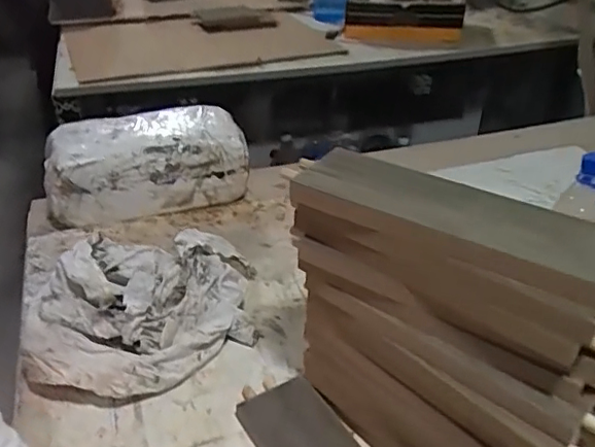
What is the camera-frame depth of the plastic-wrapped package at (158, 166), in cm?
75.4
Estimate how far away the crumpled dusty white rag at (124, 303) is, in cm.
54.1
